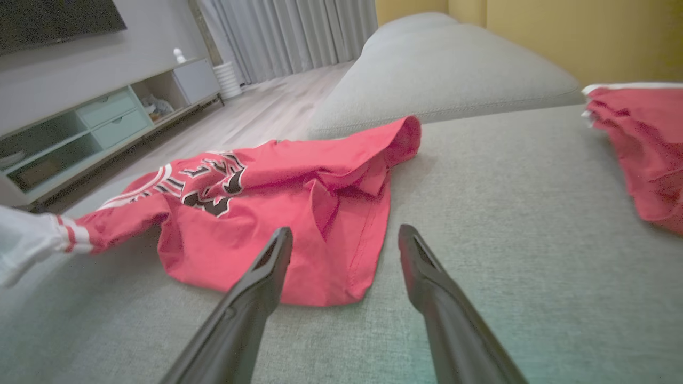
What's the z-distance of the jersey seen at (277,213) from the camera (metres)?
0.216 metres

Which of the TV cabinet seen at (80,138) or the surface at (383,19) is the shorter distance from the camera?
the TV cabinet seen at (80,138)

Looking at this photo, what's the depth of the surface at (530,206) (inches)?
7.1 inches

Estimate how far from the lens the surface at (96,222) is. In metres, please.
0.211 metres

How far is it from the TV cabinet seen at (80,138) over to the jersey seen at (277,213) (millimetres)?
2249 millimetres

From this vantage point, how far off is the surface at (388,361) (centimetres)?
13.0 centimetres

